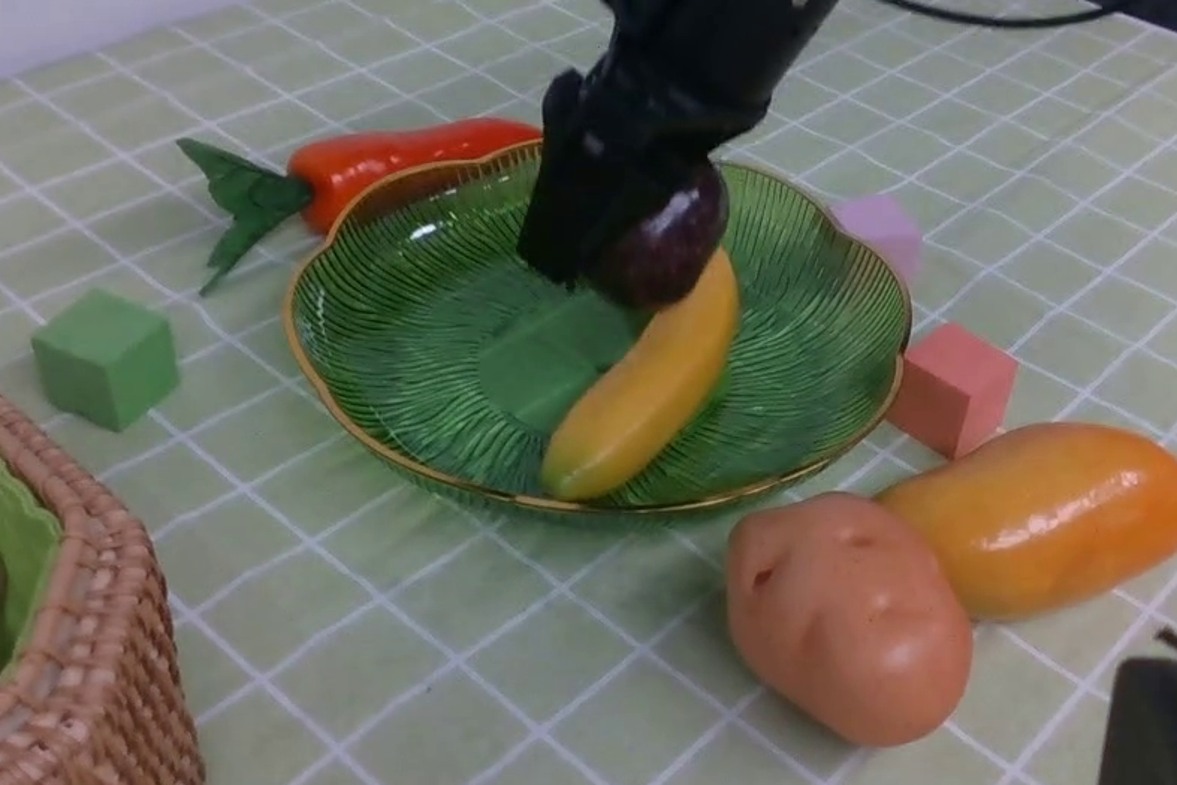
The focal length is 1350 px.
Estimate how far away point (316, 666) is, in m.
0.44
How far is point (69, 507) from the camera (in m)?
0.31
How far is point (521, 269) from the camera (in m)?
0.62
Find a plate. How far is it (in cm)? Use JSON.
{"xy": [449, 347], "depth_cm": 57.3}
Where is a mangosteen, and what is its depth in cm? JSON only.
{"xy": [654, 262], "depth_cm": 49.1}
